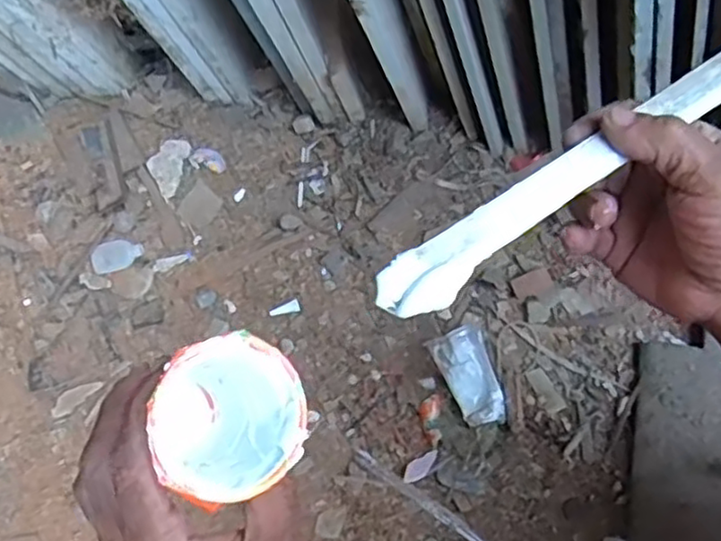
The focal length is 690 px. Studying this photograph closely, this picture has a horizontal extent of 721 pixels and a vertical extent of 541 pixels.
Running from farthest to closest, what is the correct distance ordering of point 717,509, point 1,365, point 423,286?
1. point 1,365
2. point 717,509
3. point 423,286

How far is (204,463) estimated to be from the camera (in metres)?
0.353

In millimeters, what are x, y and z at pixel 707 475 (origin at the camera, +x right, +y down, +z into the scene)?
(348, 204, 683)

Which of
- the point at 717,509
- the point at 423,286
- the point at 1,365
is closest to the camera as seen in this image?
the point at 423,286

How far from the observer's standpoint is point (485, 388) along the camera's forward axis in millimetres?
713

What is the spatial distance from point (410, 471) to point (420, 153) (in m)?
0.357

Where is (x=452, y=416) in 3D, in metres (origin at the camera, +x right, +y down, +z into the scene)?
(0.099, 0.156, 0.738)

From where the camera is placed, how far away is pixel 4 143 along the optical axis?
0.875m

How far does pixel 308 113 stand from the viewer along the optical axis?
0.825m

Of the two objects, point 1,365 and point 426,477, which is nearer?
point 426,477

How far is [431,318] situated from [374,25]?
1.078 ft

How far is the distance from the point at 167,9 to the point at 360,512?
535 millimetres

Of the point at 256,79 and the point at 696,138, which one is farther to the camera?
the point at 256,79

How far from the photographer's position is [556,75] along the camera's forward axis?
657mm

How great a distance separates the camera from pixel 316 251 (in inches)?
31.63

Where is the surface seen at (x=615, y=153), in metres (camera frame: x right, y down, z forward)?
(0.125, -0.057, 0.334)

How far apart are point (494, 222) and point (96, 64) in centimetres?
63.3

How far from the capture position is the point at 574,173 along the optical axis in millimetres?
333

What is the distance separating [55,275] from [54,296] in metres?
0.025

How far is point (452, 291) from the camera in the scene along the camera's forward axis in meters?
0.302

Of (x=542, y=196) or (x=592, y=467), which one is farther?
(x=592, y=467)

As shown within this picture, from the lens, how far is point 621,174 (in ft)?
1.209

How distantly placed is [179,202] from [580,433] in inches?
20.65
